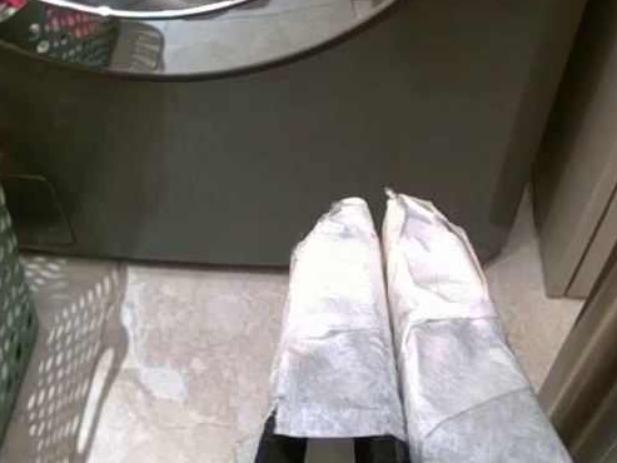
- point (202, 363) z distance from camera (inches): 33.0
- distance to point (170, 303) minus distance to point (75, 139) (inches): 5.7
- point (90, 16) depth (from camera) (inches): 23.4
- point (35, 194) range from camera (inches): 32.2
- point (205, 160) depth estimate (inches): 29.3
